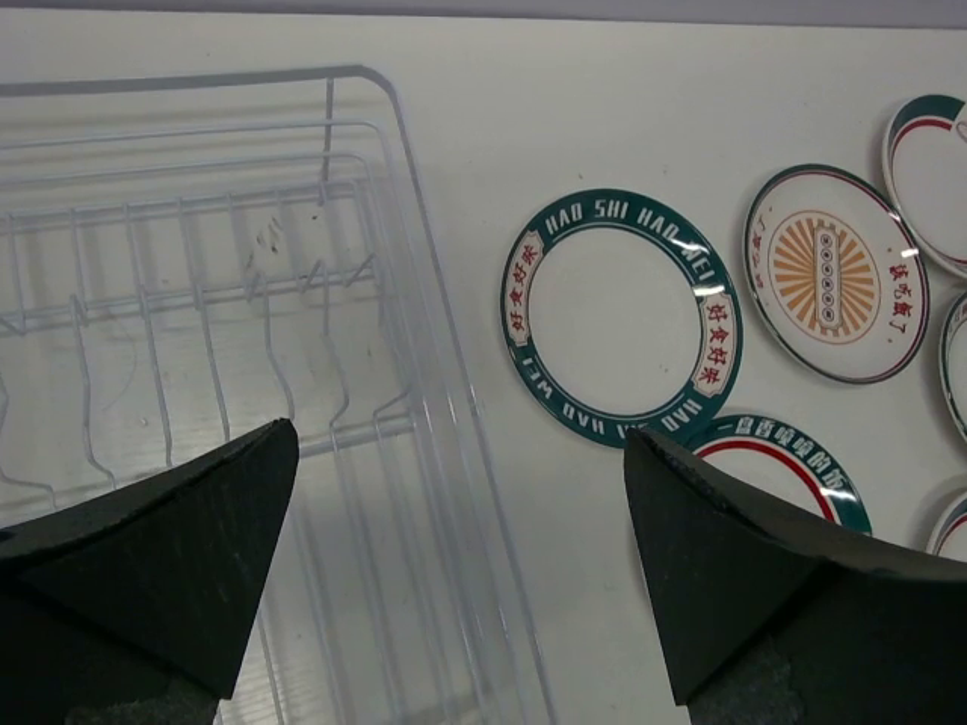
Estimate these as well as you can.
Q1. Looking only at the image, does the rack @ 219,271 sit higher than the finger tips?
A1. Yes.

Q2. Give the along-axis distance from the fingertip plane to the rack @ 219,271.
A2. Roughly 21.0cm.

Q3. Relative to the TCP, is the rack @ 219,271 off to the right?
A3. no

